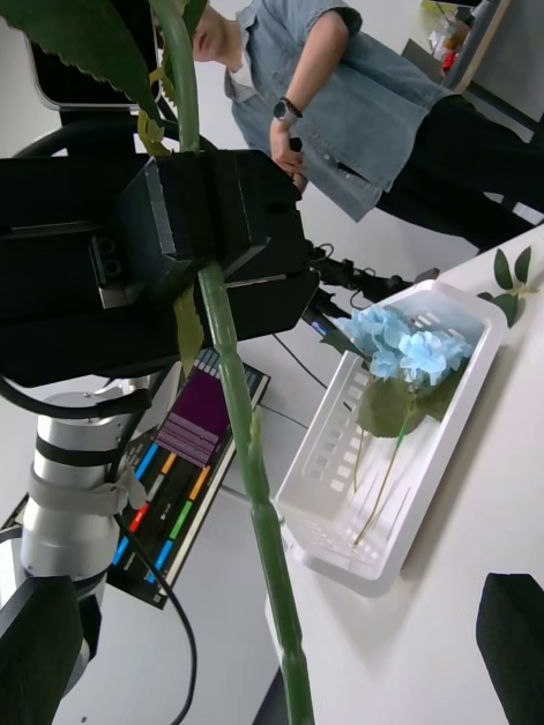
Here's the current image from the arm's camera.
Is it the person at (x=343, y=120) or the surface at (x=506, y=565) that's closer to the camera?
The surface at (x=506, y=565) is nearer.
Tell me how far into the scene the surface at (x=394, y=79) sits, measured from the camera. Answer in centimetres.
117.1 cm.
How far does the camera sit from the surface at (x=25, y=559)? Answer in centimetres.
The depth is 33.5 cm.
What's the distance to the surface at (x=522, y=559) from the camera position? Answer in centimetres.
Somewhere near 37.4 cm.
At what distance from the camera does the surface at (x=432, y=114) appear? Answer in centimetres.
120.0 cm from the camera.
